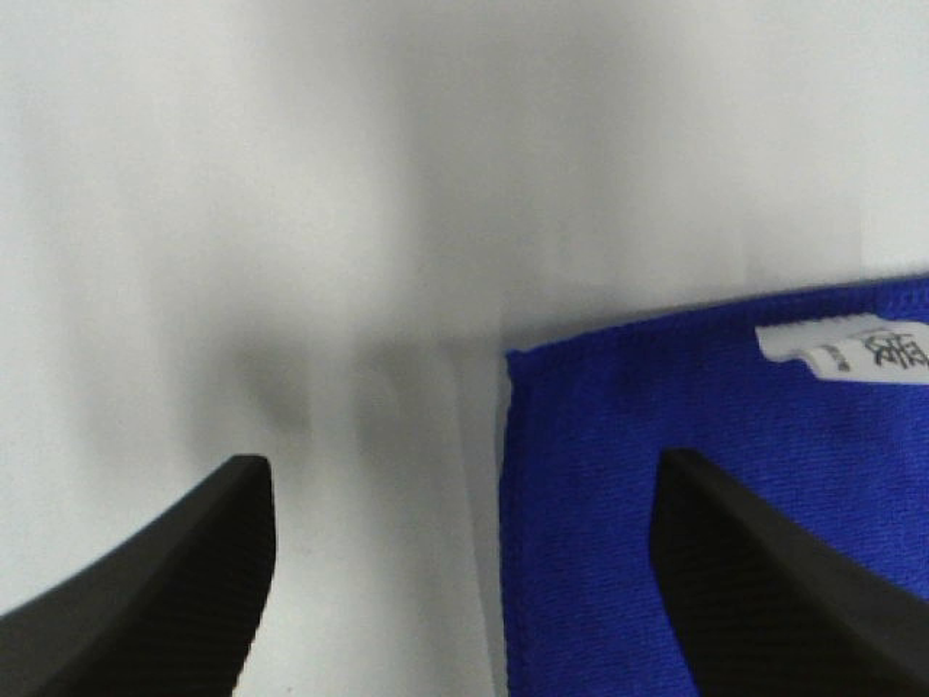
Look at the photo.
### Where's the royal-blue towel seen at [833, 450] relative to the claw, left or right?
The royal-blue towel is positioned to the gripper's right.

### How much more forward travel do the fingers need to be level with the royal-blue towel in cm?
The approach depth from the fingertips to the royal-blue towel is about 3.5 centimeters.

